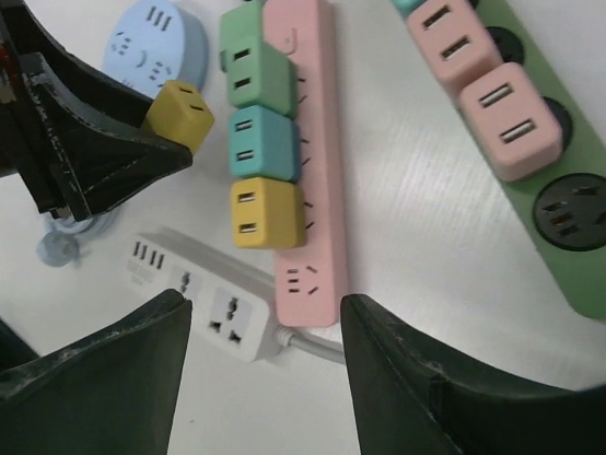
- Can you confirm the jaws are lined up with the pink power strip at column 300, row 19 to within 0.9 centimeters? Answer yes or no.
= no
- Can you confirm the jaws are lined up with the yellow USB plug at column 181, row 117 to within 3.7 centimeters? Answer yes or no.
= no
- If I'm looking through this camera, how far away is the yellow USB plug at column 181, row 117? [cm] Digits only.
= 27.7
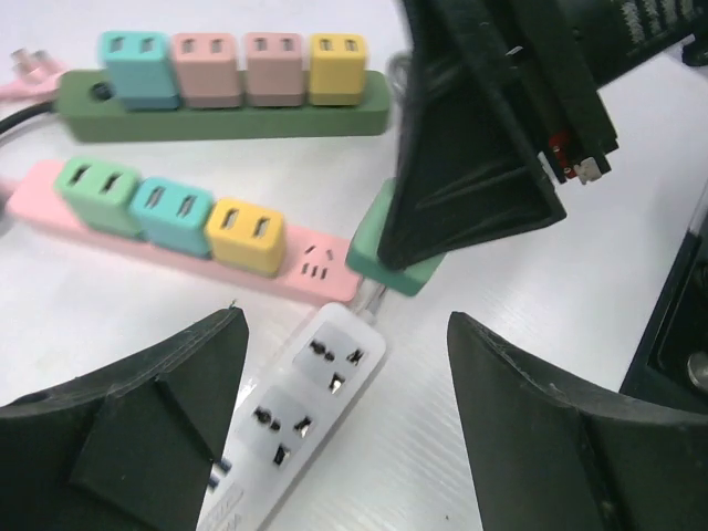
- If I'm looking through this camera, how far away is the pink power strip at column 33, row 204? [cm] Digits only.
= 27.1
